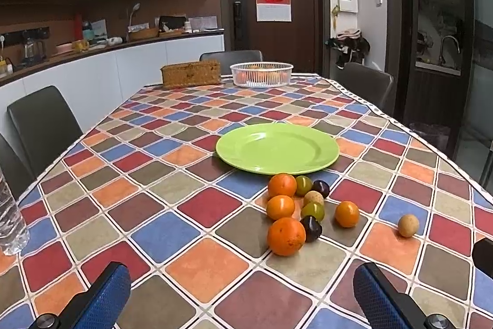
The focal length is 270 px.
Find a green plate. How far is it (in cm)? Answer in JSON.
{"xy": [261, 148], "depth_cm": 49.9}
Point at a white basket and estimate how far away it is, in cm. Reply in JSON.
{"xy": [248, 74], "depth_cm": 99.6}
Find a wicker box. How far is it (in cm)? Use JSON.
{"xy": [204, 73], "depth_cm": 106.7}
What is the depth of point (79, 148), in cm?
58.8
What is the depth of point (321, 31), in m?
2.167
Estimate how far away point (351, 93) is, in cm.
89.8
